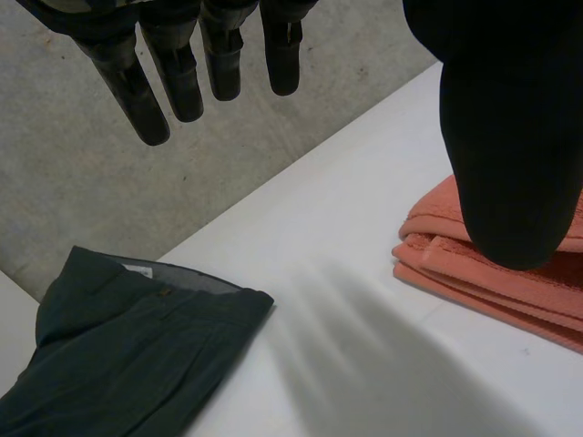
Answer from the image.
how about the point at (275, 167), is it farther than 1 m from the camera
no
As seen in the photo, which lies farther from the camera: the point at (8, 167) or the point at (133, 301)?
the point at (8, 167)
What depth does the camera see the point at (76, 360) at? A rough figure will do.
~0.33 m
Compared to the point at (375, 361), how much farther from the lens is the point at (426, 129)? A rough figure will do.
~0.26 m
For this image, determine the depth of the point at (370, 101). A rough figure will do.
~0.76 m
Between the point at (375, 361) and the point at (133, 301), how far is it? A rough figure will do.
~0.32 m
